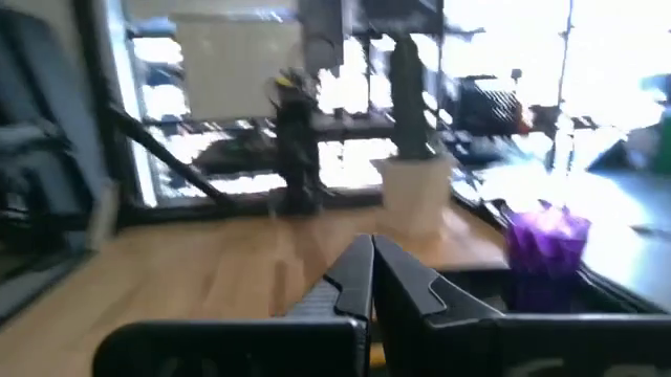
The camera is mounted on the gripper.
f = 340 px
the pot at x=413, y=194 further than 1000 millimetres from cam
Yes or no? no
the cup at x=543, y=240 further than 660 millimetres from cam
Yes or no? no
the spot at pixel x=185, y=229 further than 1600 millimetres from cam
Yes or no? no
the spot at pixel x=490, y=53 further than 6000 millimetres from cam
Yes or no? no
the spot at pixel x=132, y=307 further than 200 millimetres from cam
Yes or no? yes
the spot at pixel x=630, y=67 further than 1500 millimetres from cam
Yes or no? yes
